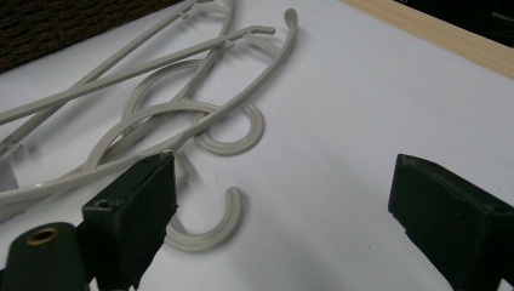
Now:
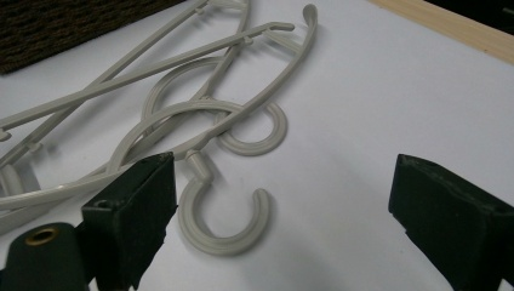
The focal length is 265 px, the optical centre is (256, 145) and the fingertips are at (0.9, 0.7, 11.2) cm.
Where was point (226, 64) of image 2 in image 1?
[208, 67]
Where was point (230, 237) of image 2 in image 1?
[203, 234]
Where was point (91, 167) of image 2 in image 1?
[70, 167]
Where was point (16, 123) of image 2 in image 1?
out of view
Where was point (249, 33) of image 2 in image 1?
[229, 36]
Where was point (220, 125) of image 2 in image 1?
[197, 125]
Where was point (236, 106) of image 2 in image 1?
[215, 107]
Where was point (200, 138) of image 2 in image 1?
[177, 138]
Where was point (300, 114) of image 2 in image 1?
[278, 115]
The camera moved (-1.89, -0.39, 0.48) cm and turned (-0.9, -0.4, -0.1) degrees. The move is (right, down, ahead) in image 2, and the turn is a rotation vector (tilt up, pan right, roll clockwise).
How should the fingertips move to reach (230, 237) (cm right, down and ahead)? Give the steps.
Same point in image 1: (203, 234)
Lens distortion: small
Corrected for the turn = (203, 234) rotated by (0.9, 0.4, 0.1) degrees = (205, 229)
Disparity in x = 205 − 230 = -25 px
Pixels from centre = 205 − 256 = -51 px
Depth = (focal length × move right − pixels from centre × move ahead) / disparity = (265 × (-1.89) − (-51) × 0.48) / (-25) = (-500.85 − (-24.48)) / (-25) = -476.37 / (-25) = 19.1 cm
Right of the camera = (x − centre x) × depth / focal length = (230 − 256) × 19.1 / 265 = -1.9 cm
Down from the camera = (y − centre y) × depth / focal length = (237 − 145) × 19.1 / 265 = 6.6 cm
Offset = (right, down, depth) − fingertips = (-1.9, 6.6, 19.1) − (0.9, 0.7, 11.2) = (-2.8, 5.9, 7.9) cm
Between the fingers? no
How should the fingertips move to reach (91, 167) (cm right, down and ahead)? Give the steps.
Same point in image 1: (70, 167)
Lens distortion: small
Corrected for the turn = (70, 167) rotated by (0.9, 0.4, 0.1) degrees = (73, 162)
Disparity in x = 73 − 91 = -18 px
Pixels from centre = 73 − 256 = -183 px
Depth = (focal length × move right − pixels from centre × move ahead) / disparity = (265 × (-1.89) − (-183) × 0.48) / (-18) = (-500.85 − (-87.84)) / (-18) = -413.01 / (-18) = 22.9 cm
Right of the camera ≈ -14.4 cm
Down from the camera ≈ 2.0 cm
Offset = (right, down, depth) − fingertips = (-14.4, 2.0, 22.9) − (0.9, 0.7, 11.2) = (-15.3, 1.3, 11.7) cm
Between the fingers? no
